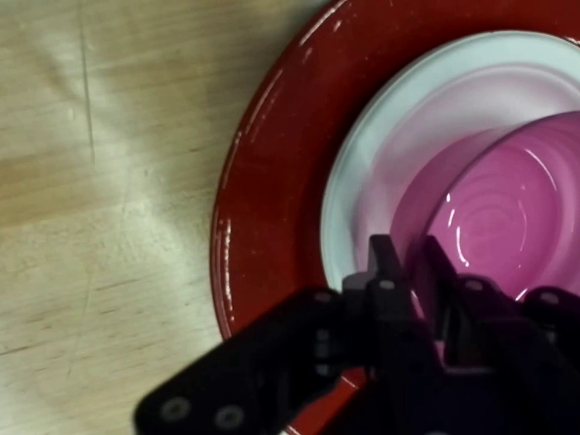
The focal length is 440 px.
The distance between the lens and the pink bowl at pixel (535, 211) is 204 mm.
The scene depth at the spot at (27, 319) is 191 mm.
The spot at (498, 244) has a depth from the camera of 208 mm.
From where the picture was taken, the spot at (206, 174) is about 187 mm away.
Checking the spot at (11, 141) against the spot at (481, 372), the farther from the camera turns out to be the spot at (11, 141).
From the look of it, the spot at (70, 273) is 188 mm from the camera.
